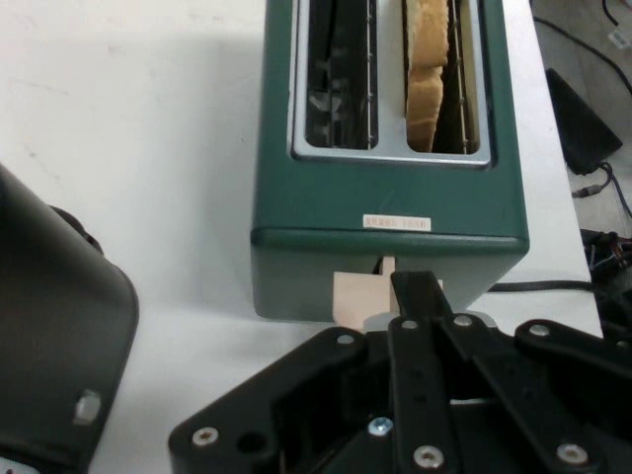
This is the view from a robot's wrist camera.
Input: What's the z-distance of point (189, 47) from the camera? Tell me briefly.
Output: The scene depth at point (189, 47) is 19.2 inches.
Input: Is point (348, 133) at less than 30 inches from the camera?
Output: yes
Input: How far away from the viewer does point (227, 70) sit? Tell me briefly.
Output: The distance from the camera to point (227, 70) is 19.0 inches.
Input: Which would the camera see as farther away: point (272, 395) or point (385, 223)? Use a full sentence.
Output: When point (272, 395) and point (385, 223) are compared by camera distance, the farther is point (385, 223).
